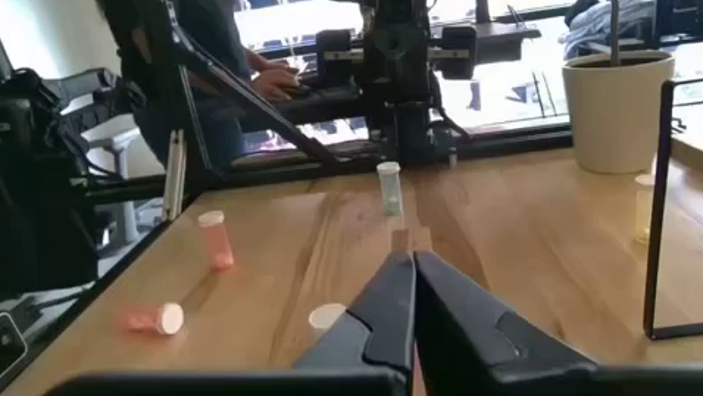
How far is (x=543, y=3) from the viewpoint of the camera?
3318 mm

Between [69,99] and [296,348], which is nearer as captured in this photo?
[296,348]

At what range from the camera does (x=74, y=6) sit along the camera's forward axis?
8.929 ft

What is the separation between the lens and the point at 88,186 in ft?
2.750

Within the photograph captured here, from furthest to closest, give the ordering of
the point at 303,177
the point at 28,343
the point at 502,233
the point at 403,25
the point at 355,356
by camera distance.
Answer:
1. the point at 303,177
2. the point at 403,25
3. the point at 502,233
4. the point at 28,343
5. the point at 355,356

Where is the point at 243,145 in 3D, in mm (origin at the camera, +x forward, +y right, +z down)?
(904, -201, -100)

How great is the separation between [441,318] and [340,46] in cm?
53.2

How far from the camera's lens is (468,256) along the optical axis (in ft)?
1.545

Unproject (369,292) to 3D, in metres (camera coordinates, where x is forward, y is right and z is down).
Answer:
(0.082, 0.003, 0.016)

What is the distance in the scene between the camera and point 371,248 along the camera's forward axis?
0.521 metres

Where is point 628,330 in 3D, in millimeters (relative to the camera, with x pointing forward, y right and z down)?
(339, 203, 97)

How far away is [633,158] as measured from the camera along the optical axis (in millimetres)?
584

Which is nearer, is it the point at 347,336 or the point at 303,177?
the point at 347,336

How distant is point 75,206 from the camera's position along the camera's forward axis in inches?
33.34

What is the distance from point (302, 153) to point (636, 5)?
7.077 ft

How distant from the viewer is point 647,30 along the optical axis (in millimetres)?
2123

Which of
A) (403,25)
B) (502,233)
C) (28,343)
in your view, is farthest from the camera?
(403,25)

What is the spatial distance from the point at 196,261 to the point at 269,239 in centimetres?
8.7

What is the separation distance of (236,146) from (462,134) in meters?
0.409

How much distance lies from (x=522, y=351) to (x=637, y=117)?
0.604 m

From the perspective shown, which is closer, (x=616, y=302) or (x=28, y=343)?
(x=616, y=302)

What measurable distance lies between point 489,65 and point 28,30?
2.459 meters

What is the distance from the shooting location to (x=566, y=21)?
316.3 cm
